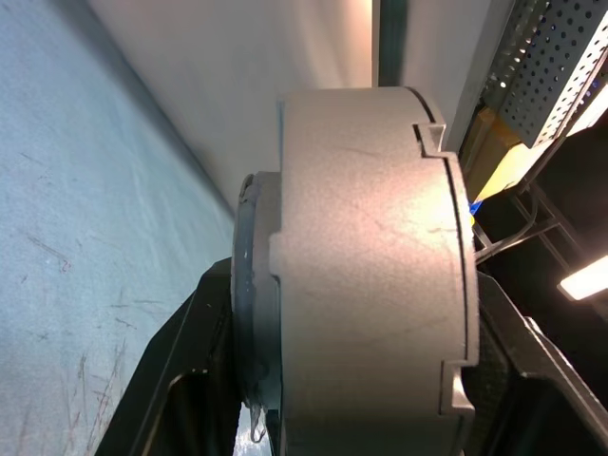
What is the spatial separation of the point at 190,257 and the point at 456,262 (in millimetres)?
412

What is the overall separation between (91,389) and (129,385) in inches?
6.32

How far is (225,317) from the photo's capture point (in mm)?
70

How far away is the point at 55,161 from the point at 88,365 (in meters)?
0.142

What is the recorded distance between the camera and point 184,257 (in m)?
0.423

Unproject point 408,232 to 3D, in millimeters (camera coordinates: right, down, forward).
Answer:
(18, 0, 64)

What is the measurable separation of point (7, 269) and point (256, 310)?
164mm

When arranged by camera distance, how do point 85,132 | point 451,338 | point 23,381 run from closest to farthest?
1. point 451,338
2. point 23,381
3. point 85,132

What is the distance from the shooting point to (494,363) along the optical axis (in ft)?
0.208

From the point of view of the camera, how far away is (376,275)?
2.41 inches

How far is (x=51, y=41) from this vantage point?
1.070 feet

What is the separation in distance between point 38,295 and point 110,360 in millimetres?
58

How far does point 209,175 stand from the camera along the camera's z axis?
768 mm

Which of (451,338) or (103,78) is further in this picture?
(103,78)

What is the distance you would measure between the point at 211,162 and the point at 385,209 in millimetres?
715

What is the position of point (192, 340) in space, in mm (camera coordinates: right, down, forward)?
(-19, 19, 64)

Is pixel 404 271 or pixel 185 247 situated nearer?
pixel 404 271

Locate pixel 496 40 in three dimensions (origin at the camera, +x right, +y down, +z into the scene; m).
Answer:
(0.293, -0.293, 0.560)

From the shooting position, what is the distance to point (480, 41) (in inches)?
21.64

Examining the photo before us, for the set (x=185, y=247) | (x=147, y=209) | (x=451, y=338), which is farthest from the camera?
(x=185, y=247)

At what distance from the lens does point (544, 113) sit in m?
0.574

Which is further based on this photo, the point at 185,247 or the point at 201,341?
the point at 185,247

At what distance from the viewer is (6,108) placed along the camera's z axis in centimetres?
22.1
